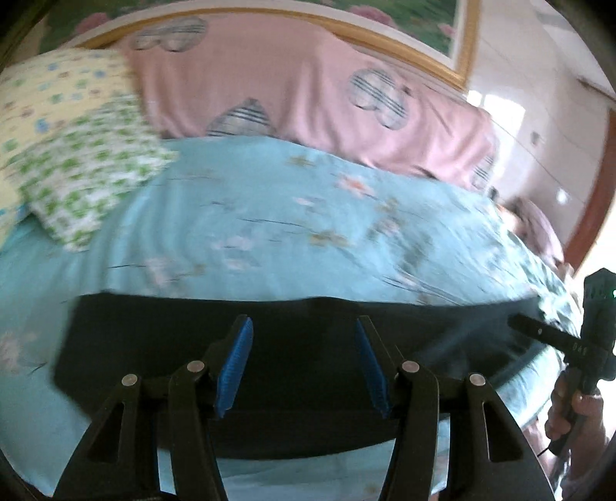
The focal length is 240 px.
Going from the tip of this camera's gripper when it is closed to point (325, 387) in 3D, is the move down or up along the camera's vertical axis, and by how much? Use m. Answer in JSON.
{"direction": "down", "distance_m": 0.076}

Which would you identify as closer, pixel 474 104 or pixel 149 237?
pixel 149 237

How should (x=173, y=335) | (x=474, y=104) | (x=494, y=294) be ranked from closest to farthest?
(x=173, y=335)
(x=494, y=294)
(x=474, y=104)

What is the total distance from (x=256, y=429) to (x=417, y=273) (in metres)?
0.329

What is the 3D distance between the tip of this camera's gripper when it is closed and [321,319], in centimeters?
10.7

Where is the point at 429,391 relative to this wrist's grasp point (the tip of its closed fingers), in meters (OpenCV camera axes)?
(0.041, 0.008, -0.071)

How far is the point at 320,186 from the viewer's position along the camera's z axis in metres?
0.506

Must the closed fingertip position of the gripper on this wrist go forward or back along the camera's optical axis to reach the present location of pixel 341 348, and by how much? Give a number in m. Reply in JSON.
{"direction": "forward", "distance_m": 0.082}

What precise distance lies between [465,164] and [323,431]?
946 mm

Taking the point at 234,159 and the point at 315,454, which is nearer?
the point at 315,454

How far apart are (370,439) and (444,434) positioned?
9.5cm

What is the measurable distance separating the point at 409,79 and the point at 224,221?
2.416 ft

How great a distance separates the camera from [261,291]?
278 millimetres

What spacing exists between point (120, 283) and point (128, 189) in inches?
9.49

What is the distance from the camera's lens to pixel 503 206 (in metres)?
1.110

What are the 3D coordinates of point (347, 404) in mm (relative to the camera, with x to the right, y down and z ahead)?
(39, 125, 176)

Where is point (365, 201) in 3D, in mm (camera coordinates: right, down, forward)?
(139, -128, 505)

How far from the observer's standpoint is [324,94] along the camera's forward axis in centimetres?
49.1

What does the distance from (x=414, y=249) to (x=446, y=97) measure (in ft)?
2.238

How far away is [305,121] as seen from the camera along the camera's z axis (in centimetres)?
53.6

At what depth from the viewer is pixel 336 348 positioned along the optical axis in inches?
8.32

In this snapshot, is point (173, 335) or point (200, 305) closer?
point (173, 335)

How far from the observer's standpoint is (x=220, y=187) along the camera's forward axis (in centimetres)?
42.1

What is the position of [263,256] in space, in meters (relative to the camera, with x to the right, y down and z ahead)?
(-0.053, -0.004, 0.320)

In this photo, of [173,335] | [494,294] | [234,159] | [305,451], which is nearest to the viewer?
[305,451]

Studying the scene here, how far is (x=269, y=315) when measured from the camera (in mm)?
225

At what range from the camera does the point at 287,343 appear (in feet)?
0.675
